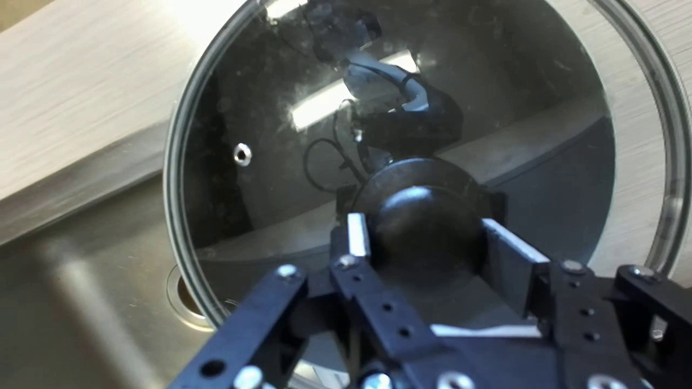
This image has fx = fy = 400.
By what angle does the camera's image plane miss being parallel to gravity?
73 deg

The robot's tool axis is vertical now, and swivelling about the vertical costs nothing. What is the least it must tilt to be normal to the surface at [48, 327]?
35 deg

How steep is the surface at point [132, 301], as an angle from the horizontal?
3 deg

